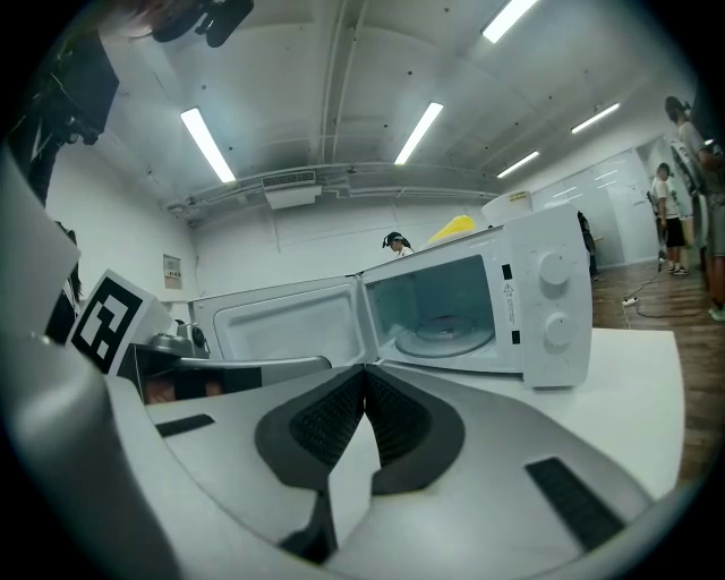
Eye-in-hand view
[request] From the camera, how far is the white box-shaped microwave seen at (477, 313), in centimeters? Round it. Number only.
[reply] 46
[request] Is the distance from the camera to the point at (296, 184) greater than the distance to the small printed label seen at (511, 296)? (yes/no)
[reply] yes
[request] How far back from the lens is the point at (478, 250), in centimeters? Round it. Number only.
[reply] 23
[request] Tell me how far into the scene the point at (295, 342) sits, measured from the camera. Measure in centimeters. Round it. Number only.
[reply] 30
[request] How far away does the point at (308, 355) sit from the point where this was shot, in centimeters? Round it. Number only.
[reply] 31
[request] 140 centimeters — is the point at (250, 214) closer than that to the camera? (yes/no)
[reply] no
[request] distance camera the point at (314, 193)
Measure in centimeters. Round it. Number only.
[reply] 284
